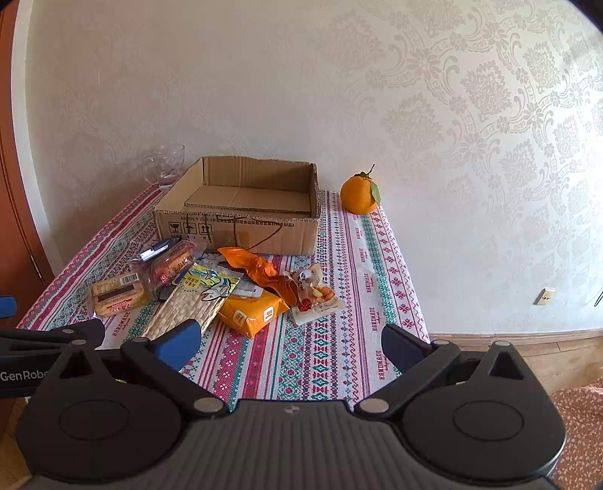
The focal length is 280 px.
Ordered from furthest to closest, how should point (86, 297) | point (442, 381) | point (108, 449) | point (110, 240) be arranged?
point (110, 240), point (86, 297), point (442, 381), point (108, 449)

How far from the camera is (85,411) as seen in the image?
0.142 ft

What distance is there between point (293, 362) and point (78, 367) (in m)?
0.245

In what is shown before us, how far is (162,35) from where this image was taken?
43.9 centimetres

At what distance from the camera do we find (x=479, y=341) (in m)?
0.940

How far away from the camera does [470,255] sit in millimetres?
731

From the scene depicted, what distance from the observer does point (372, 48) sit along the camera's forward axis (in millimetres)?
453

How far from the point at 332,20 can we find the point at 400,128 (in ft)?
0.946

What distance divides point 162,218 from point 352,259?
30.4 centimetres

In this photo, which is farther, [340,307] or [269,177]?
[269,177]

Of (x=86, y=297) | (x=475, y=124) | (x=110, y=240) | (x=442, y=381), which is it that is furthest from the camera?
(x=475, y=124)

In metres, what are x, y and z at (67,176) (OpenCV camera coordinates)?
(-0.719, -0.261, 0.655)

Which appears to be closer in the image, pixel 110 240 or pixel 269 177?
pixel 110 240

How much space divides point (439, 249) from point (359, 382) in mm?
593

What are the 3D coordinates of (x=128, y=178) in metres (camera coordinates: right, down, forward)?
(-0.455, -0.221, 0.662)

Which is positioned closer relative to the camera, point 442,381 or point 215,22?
point 442,381

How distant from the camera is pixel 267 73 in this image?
0.504 m

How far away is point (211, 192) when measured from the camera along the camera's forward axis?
573mm

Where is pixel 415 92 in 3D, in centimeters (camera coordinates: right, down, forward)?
(26.8, -36.5, 49.9)

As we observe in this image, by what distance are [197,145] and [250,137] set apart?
0.439ft

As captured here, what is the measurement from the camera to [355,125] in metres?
0.562

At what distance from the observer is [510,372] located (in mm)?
65

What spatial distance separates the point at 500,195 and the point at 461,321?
0.504 m
